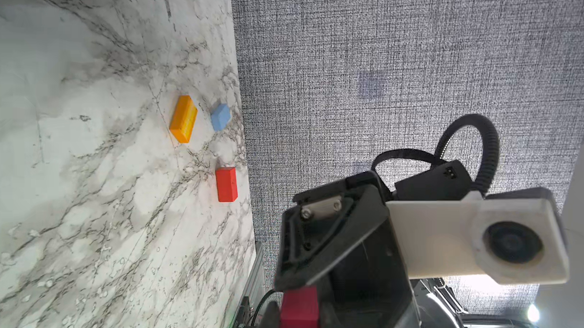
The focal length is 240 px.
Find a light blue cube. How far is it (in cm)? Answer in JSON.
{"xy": [220, 117], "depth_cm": 45.1}
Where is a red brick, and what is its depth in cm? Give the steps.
Pixel: (226, 184)
Edge pixels: (225, 167), (228, 202)
Size in pixels = √((228 − 225)² + (202 − 167)²) = 35 px
True size ≈ 6.4 cm
Depth = focal length × true size ÷ size in pixels = 240 × 6.4 ÷ 35 = 43.9 cm
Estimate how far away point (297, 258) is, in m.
0.120
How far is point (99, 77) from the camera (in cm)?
21.4
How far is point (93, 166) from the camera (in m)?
0.206
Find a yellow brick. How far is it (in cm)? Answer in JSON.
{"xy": [183, 118], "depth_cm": 32.3}
